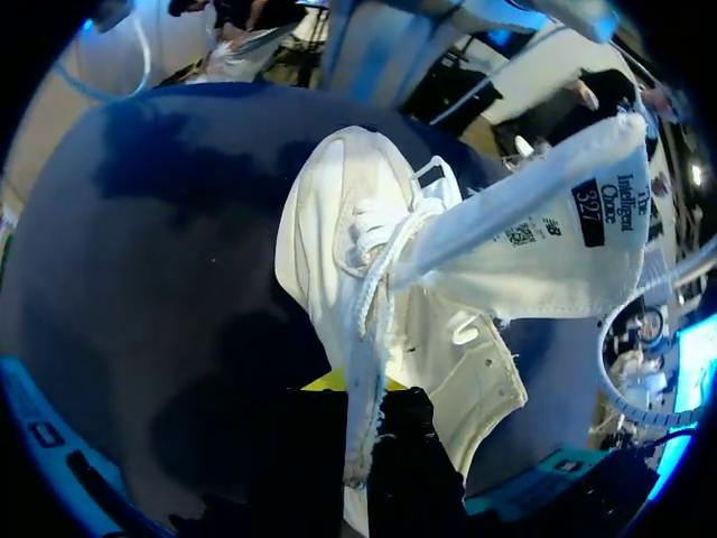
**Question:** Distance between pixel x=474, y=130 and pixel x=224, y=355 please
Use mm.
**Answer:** They're about 2772 mm apart.

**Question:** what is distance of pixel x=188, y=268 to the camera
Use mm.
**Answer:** It's roughly 201 mm from the lens.

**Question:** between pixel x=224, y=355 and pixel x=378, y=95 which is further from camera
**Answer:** Pixel x=378, y=95 is the more distant one.

